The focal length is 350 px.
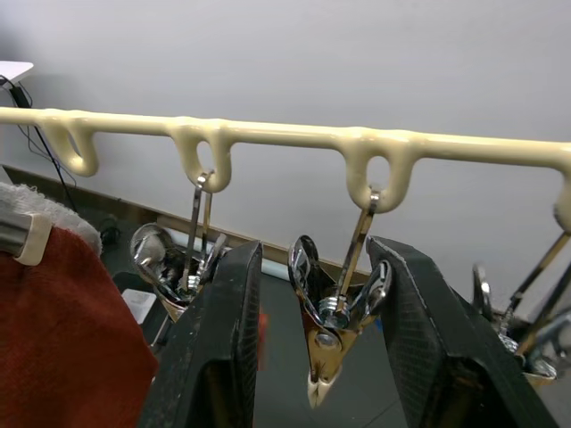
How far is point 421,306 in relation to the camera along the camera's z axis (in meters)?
0.069

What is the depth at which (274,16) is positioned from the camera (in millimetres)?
718

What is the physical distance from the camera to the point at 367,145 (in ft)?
0.326

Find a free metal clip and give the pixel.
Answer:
[333,312]

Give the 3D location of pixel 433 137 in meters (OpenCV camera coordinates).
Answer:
(0.042, -0.021, 0.100)

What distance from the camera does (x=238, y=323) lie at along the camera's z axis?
0.216 feet

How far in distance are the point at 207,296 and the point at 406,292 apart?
0.043 meters

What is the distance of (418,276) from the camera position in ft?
0.246

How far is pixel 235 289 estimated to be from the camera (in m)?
0.073

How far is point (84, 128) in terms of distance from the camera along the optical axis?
127 millimetres

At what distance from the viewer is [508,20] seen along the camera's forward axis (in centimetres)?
60.0

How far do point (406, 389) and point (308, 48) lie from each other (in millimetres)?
760

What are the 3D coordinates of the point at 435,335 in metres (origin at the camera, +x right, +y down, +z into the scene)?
(0.027, 0.022, 0.062)

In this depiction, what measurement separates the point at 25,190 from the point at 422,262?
16.0cm
